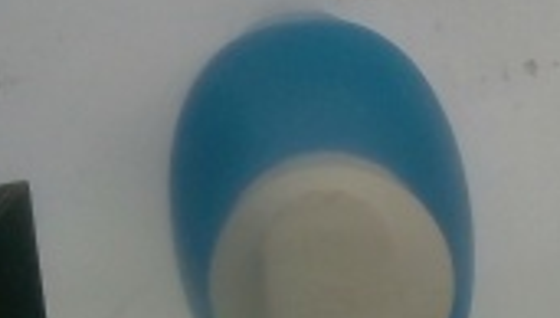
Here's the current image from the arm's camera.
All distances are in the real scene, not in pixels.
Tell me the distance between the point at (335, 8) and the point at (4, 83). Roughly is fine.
13cm.
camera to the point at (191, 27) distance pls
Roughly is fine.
26cm.
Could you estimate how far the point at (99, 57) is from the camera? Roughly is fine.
27cm.
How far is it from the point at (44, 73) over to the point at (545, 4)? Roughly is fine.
19cm.
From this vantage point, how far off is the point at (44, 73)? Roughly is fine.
27cm.
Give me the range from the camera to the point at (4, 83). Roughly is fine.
27cm.
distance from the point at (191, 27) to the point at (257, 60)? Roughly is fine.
3cm.
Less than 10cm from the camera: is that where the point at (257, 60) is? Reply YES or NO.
NO.
